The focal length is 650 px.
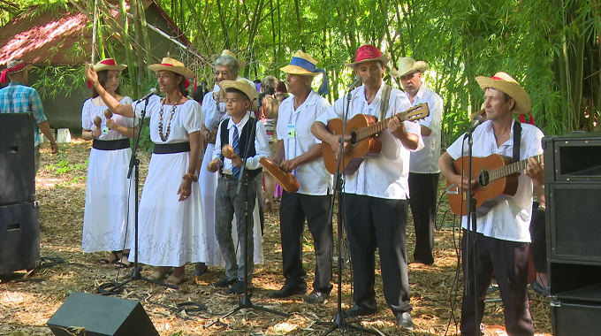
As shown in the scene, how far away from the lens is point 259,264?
646cm

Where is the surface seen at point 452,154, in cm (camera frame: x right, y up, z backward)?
(94, 8, -401)

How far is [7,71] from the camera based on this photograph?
7191 mm

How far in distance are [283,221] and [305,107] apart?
0.95 meters

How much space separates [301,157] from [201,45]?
8089 millimetres

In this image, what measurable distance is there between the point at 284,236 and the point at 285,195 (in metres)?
0.33

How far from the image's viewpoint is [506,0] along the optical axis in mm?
5395

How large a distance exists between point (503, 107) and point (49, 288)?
4.12 m

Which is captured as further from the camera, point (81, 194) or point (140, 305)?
point (81, 194)

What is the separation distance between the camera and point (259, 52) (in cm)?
1488

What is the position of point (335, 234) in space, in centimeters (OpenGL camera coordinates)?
(42, -81, -786)

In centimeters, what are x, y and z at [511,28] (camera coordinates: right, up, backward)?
(213, 140, -657)

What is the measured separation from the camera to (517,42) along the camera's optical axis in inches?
228

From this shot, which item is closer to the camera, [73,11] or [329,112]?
[329,112]

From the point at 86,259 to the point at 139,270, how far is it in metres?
1.15

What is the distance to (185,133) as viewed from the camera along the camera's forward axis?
5.59m

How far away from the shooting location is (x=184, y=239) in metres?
5.64

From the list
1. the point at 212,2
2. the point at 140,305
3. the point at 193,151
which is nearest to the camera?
the point at 140,305

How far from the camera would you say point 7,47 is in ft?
59.5

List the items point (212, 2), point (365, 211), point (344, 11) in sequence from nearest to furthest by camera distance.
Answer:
point (365, 211) → point (344, 11) → point (212, 2)

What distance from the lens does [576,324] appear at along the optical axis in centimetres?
299

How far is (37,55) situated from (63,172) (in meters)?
5.96
